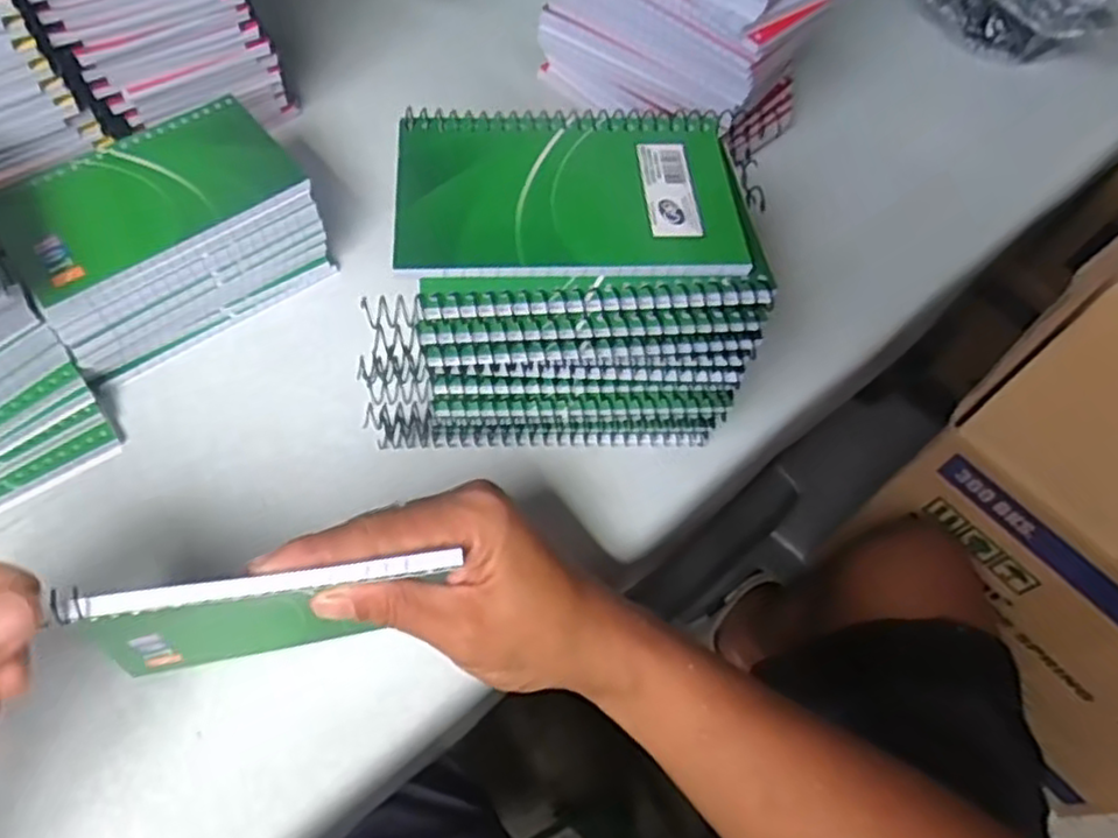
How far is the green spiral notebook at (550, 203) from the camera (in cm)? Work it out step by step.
Endpoints: (395, 194), (739, 194)
Physical span ≈ 13.4 cm
Apparent span = 739 − 395 = 344 px
Focal length ≈ 800 px
Distance = focal length × physical span / apparent span = 800 × 13.4 / 344 = 31.2 cm
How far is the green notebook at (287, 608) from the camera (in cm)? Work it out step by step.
Endpoints: (85, 618), (460, 567)
Physical span ≈ 13.7 cm
Apparent span = √((460 − 85)² + (618 − 567)²) = 378 px
Distance = focal length × physical span / apparent span = 800 × 13.7 / 378 = 29.0 cm
